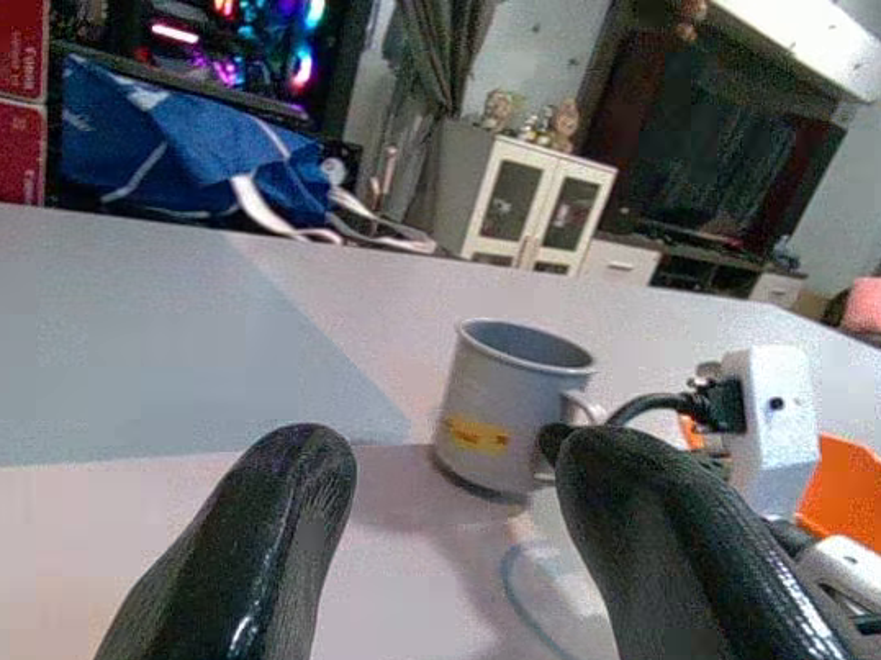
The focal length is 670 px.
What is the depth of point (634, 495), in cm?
8.2
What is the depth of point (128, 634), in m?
0.062
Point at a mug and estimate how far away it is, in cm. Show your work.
Pixel: (521, 377)
Edge pixels: (446, 395), (573, 421)
Apparent size = √((573 − 446)² + (421 − 395)²) = 130 px
Physical size ≈ 6.8 cm
Depth = focal length × physical size / apparent size = 670 × 6.8 / 130 = 35.0 cm
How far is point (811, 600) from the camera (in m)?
0.062
